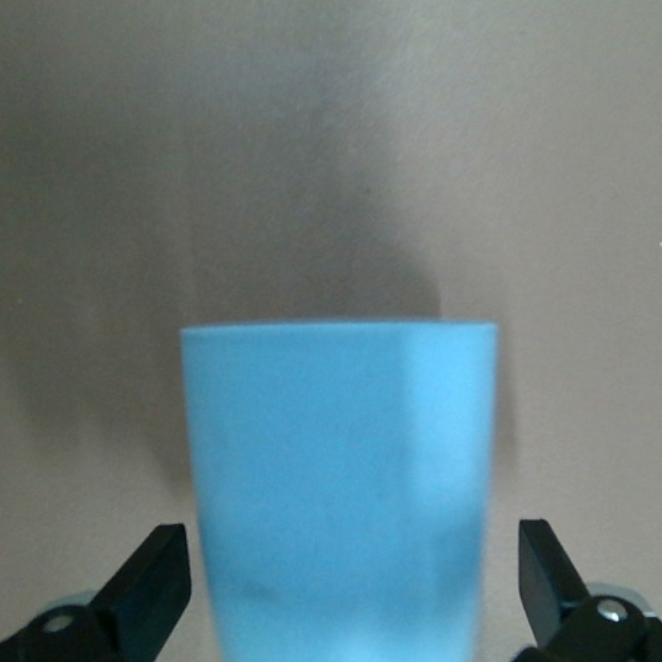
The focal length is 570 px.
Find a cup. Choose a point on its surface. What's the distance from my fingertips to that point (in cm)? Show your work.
Where the fingertips would meet: pixel (355, 546), depth ~ 16.4 cm
Cup: pixel (341, 434), depth ~ 12.5 cm
Forward = object depth - fingertip depth = 12.5 - 16.4 = -3.9 cm
Right of the fingertips ~ 0.0 cm
Down from the fingertips ~ -3.9 cm
Straight-line distance = sqrt(forward**2 + right**2 + down**2) = sqrt((-3.9)**2 + 0.0**2 + (-3.9)**2) = 5.5 cm
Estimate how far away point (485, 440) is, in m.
0.15
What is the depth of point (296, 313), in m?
0.18
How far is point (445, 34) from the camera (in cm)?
18.2
